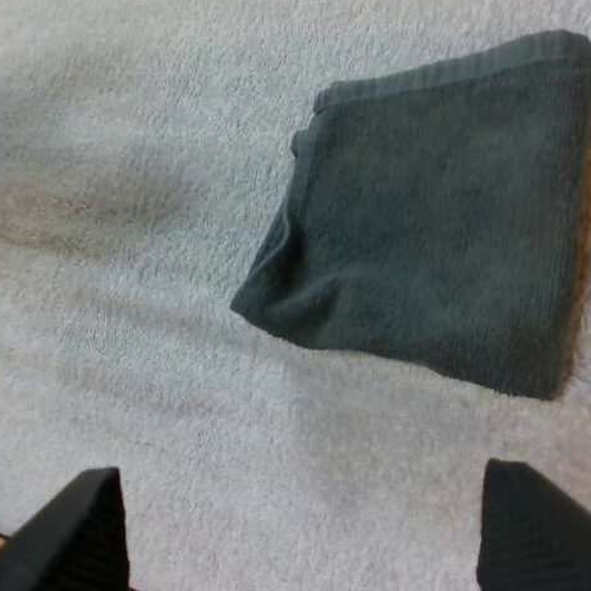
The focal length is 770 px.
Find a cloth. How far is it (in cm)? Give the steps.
Pixel: (419, 244)
Edges: (392, 356), (461, 58)
Size in pixels = sqrt((461 - 392)^2 + (356 - 58)^2) = 306 px
Real size: about 15.0 cm
Depth = focal length * real size / size in pixels = 770 * 15.0 / 306 = 37.7 cm
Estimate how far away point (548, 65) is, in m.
0.350
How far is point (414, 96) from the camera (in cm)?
38.7
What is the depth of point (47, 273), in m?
0.516
